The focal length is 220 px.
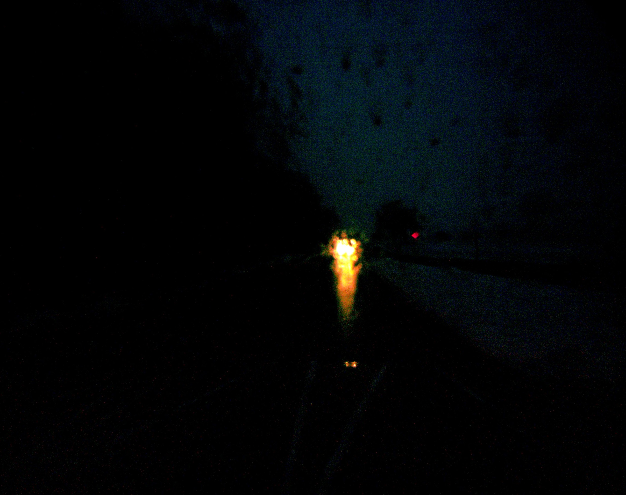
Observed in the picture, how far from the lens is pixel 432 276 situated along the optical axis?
9.24m

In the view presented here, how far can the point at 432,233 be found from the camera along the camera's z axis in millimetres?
25657

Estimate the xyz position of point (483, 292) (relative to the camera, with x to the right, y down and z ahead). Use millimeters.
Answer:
(4603, 1161, 5977)

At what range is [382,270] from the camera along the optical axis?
41.0 feet

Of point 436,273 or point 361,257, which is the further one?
point 361,257

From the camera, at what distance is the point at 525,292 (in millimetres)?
5831

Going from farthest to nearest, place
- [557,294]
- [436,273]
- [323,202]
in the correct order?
[323,202]
[436,273]
[557,294]

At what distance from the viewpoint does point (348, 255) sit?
30.6 metres

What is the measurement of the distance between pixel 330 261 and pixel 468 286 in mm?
15412

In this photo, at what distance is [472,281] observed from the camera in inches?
304

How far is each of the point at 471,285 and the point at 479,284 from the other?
68cm

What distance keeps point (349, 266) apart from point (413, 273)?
22.1 feet

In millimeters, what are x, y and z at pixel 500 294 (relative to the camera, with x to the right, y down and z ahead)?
(4858, 1173, 5739)

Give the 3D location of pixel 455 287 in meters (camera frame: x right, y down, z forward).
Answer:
(4.42, 1.17, 6.89)

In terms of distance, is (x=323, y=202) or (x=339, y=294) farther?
(x=323, y=202)

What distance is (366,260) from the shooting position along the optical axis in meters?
21.4

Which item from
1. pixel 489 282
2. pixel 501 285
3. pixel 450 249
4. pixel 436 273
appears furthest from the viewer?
pixel 450 249

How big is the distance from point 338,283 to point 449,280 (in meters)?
4.28

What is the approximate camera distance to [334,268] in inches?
625

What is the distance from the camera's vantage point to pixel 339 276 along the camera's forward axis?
1205cm

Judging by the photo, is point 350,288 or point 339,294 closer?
point 339,294

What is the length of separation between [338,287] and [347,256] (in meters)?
18.8

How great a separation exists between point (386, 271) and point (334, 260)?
36.0 feet
